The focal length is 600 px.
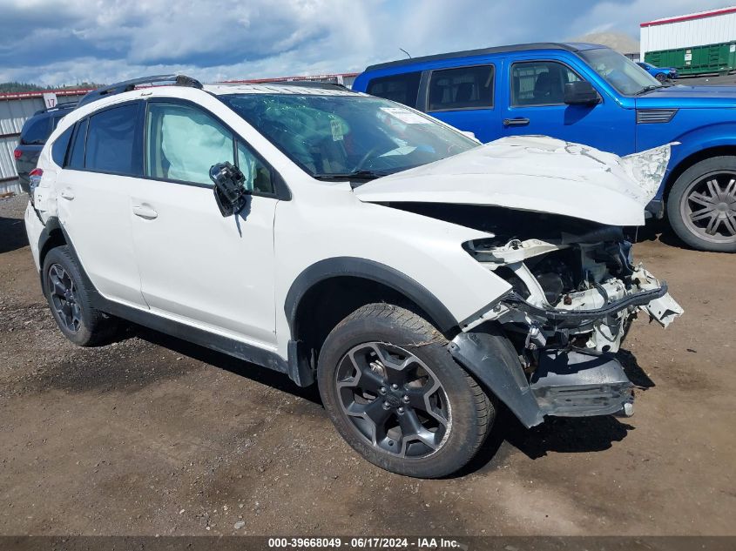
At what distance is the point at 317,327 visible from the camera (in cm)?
314

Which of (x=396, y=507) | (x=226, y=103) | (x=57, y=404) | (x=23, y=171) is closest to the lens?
(x=396, y=507)

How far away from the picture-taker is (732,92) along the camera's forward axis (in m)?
5.75

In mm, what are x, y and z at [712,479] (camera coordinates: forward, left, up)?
(2711, -1556, -920)

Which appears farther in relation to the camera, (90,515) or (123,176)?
(123,176)

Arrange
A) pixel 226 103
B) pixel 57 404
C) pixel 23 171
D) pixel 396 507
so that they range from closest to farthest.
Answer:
pixel 396 507, pixel 226 103, pixel 57 404, pixel 23 171

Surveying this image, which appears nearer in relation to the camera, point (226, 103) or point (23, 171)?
point (226, 103)

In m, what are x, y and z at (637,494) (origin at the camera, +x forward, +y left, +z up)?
(2.66, -1.19, -0.97)

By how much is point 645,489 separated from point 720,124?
424cm

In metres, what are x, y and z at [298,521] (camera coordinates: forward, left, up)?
(2.67, 0.31, -1.10)

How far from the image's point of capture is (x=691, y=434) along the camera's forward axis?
10.0 ft

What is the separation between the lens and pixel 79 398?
4.00 meters

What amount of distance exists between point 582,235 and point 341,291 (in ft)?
3.85

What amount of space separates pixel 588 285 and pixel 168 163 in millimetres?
2460

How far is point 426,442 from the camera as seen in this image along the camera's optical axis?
2.78 m

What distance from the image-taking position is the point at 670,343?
161 inches

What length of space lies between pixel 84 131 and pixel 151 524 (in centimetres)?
286

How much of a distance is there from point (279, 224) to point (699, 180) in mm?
4602

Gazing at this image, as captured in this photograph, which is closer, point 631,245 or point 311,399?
point 631,245

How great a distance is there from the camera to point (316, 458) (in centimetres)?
312

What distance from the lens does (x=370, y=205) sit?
2719 mm

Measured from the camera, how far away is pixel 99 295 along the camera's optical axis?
4.26 m

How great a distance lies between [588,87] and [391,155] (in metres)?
3.56
